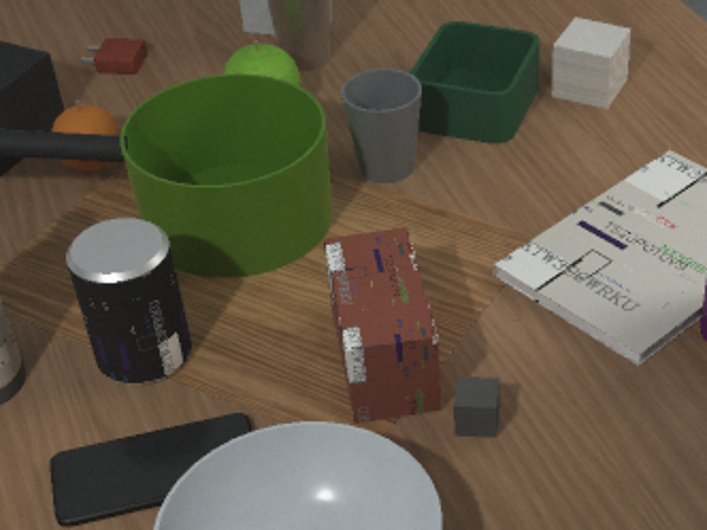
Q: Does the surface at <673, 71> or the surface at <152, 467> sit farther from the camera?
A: the surface at <673, 71>
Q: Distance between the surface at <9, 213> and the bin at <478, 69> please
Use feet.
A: 1.6 feet
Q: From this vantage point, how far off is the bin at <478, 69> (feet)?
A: 4.4 feet
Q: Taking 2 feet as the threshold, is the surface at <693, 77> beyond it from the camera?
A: yes
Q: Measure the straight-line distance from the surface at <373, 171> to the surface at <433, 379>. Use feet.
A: 1.0 feet
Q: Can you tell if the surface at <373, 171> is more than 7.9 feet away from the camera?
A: no
